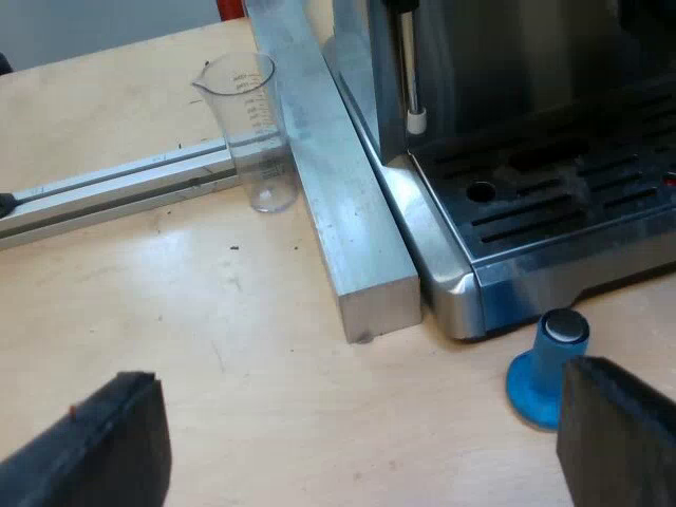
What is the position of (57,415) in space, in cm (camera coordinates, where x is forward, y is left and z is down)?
(41.4, 18.5, 9.4)

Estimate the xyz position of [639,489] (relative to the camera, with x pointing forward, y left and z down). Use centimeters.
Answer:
(9.1, -4.1, 3.1)

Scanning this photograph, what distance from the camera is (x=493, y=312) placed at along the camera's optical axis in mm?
384

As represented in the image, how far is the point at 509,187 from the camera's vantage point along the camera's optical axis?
0.413 meters

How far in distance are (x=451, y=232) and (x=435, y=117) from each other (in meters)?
0.086

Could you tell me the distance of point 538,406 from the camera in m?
0.358

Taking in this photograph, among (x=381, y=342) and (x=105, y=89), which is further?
(x=105, y=89)

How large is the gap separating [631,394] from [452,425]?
11.17 inches

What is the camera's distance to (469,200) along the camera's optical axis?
41.0cm

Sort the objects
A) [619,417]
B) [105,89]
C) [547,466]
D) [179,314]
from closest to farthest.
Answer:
1. [619,417]
2. [547,466]
3. [179,314]
4. [105,89]

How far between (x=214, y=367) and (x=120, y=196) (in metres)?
0.179

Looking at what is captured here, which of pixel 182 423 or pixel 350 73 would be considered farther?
pixel 350 73

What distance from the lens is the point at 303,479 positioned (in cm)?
36.5

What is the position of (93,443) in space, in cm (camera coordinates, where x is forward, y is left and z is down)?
(9.0, 3.5, 2.4)

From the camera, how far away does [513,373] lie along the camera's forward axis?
373 millimetres

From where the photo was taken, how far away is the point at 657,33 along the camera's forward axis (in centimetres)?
27.3

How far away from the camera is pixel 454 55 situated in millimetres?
400

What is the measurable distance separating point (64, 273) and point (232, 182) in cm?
14.7

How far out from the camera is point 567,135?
438 millimetres

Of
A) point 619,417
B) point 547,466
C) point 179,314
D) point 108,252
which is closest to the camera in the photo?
point 619,417

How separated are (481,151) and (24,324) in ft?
1.141

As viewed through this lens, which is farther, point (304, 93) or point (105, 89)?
point (105, 89)

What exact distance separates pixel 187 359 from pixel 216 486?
0.093 meters
